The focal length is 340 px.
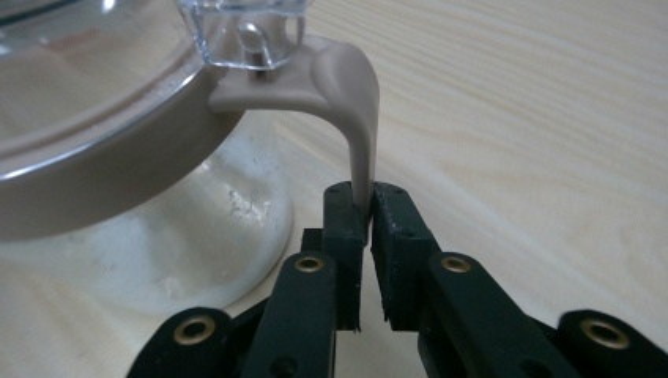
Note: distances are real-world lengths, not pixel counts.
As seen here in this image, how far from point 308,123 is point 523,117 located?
0.11 m

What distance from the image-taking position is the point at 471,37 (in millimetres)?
207

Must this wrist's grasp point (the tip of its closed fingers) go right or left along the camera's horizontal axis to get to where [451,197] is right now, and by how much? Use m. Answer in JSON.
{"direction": "right", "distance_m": 0.043}

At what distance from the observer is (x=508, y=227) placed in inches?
5.59

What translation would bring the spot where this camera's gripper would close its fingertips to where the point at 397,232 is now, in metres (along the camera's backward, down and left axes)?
(0.038, 0.003, -0.005)

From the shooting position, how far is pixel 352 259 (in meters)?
0.07

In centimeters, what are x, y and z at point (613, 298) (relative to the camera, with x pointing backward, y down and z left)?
(-12.6, 4.1, -10.4)

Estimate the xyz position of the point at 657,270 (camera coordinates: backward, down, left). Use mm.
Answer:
(-132, 32, -125)

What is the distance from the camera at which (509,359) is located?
46 mm

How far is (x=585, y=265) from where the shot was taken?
0.13m

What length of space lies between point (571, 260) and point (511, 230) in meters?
0.02

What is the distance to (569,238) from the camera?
0.14m

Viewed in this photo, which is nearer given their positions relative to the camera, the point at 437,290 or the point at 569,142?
the point at 437,290

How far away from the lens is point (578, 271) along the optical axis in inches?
5.19

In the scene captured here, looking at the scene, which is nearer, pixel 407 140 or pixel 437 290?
pixel 437 290

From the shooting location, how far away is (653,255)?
0.14 metres

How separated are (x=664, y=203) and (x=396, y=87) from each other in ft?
0.43

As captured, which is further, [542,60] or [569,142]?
[542,60]

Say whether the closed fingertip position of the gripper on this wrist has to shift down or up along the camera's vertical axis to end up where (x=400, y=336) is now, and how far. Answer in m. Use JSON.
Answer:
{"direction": "down", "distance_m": 0.046}

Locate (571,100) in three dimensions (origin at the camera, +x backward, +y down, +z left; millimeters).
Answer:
(-178, -47, -125)

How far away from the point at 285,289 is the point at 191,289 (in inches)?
2.58

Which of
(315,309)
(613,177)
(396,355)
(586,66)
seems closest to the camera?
(315,309)

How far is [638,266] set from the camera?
0.13m

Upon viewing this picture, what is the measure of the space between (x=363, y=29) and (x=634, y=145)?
15.6 cm

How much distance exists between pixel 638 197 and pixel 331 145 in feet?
0.45

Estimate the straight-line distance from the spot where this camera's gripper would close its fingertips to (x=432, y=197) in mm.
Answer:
51

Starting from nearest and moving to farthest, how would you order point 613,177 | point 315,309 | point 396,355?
point 315,309 < point 396,355 < point 613,177
